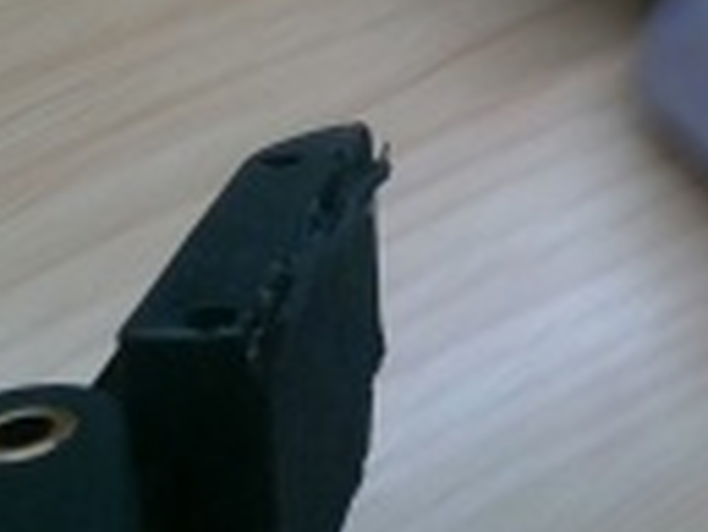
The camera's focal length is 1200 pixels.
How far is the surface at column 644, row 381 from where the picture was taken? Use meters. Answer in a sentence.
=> The surface at column 644, row 381 sits 0.177 meters from the camera.
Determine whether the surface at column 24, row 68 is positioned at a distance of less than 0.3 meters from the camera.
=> yes
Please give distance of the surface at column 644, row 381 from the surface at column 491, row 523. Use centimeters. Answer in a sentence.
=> From the surface at column 644, row 381 to the surface at column 491, row 523 it is 3.2 centimeters.
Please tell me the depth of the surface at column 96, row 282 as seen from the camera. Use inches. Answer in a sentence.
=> The range from the camera to the surface at column 96, row 282 is 7.4 inches.
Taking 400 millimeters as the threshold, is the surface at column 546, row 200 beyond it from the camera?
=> no
